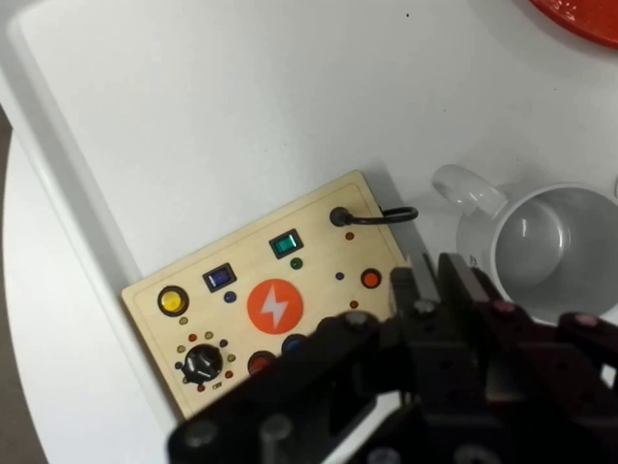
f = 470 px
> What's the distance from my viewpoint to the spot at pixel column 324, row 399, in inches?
4.0 inches
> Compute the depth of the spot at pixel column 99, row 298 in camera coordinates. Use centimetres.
36.1 centimetres
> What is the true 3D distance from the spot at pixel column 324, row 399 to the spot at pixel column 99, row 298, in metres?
0.303 metres
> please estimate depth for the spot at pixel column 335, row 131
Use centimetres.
35.3 centimetres
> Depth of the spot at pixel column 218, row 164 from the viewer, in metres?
0.367 metres
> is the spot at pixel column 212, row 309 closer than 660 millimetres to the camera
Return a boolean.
True
